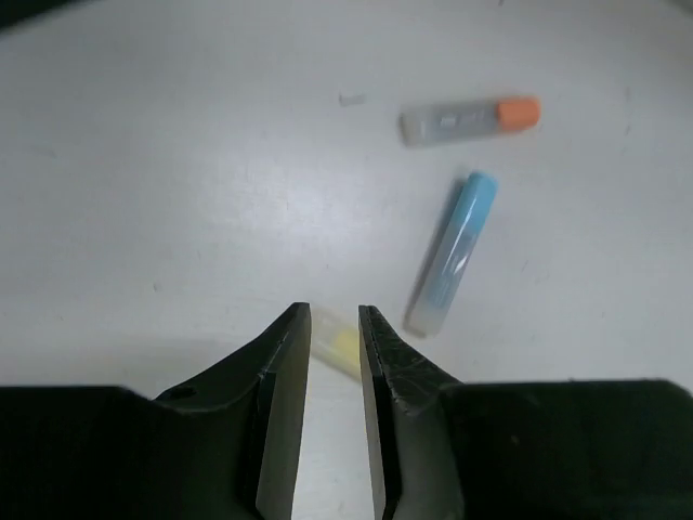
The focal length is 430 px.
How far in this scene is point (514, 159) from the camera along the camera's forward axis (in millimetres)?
330

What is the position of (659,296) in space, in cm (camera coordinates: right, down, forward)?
(29.9, 2.9, 40.4)

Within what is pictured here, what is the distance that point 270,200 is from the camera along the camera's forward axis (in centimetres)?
24.8

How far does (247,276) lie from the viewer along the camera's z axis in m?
0.240

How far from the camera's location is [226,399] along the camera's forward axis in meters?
0.070

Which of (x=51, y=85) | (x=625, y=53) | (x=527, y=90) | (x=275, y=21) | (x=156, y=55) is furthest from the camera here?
(x=625, y=53)

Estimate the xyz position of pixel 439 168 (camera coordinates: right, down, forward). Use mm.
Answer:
(63, -69, 299)

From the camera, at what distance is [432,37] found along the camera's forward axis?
302 mm

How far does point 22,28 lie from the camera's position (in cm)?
20.0

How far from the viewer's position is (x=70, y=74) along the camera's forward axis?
0.682 feet

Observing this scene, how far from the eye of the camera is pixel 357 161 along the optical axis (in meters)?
0.272

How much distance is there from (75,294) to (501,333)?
0.276 m

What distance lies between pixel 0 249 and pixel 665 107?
1.803 ft

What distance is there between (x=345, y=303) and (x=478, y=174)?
130 mm

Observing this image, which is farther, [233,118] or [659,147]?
[659,147]

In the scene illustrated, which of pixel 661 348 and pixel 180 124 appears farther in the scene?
pixel 661 348

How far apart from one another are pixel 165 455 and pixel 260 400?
33mm

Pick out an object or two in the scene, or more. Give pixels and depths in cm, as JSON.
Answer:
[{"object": "grey orange-tipped stick", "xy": [468, 120], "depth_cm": 29.6}, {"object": "light blue stick", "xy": [452, 255], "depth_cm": 28.4}]
